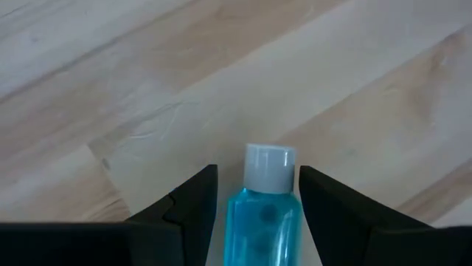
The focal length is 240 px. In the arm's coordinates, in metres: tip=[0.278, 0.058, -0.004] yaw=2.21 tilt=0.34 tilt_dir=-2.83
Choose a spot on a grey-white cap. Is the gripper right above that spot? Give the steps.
Grey-white cap: at (269, 165)
Spot straight below the gripper: (259, 174)
Gap right in the picture ≈ 0.002 m
Gap up in the picture ≈ 0.006 m
Picture right, in the arm's axes = (cos(yaw), sin(yaw)) = (cos(2.21), sin(2.21)) = (-0.597, 0.803)
Picture up, in the arm's axes = (-sin(yaw), cos(yaw)) = (-0.803, -0.597)
Move = gap right · picture right + gap up · picture up = 0.002 · (-0.597, 0.803) + 0.006 · (-0.803, -0.597) = (-0.006, -0.002) m
Target = tip + move = (0.278, 0.058) + (-0.006, -0.002) = (0.272, 0.056) m
Distance to move = √((-0.006)² + (-0.002)²) = 0.006 m
Lined up (within 0.02 m)? 0.006 < 0.02, so yes
